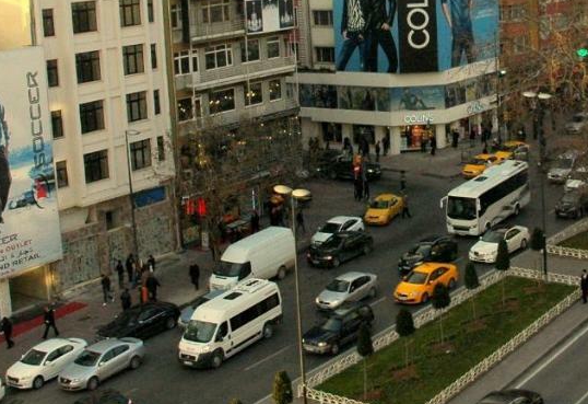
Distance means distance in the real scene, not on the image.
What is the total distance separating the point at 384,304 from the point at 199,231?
12939 millimetres

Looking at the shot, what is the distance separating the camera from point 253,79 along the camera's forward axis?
60.0m

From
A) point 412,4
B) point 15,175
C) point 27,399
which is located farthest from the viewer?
point 412,4

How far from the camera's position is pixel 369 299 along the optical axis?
43.5m

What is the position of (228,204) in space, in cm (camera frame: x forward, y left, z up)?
(5419, 303, -8)

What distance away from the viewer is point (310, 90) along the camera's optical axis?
2768 inches

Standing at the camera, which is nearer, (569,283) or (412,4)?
(569,283)

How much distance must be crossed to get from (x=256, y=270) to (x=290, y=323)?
13.1 ft

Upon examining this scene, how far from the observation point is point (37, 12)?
45.3 metres

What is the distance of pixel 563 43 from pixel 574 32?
1.09m

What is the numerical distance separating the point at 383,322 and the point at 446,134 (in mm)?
29493

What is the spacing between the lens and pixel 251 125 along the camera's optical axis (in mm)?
56171

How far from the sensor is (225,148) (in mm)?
53693

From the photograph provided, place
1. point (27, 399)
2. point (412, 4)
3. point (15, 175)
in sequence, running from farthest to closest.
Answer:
1. point (412, 4)
2. point (15, 175)
3. point (27, 399)

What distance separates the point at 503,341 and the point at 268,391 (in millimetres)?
7893

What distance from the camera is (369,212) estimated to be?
54678 millimetres

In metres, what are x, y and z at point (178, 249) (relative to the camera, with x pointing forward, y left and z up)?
(51.86, 5.11, -2.07)

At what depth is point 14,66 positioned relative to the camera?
43.5m

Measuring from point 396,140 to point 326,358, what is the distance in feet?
105

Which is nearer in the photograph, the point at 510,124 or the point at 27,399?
the point at 27,399

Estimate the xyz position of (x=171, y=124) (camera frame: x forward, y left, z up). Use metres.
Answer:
(52.36, 5.57, 3.56)

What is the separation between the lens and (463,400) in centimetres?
3324
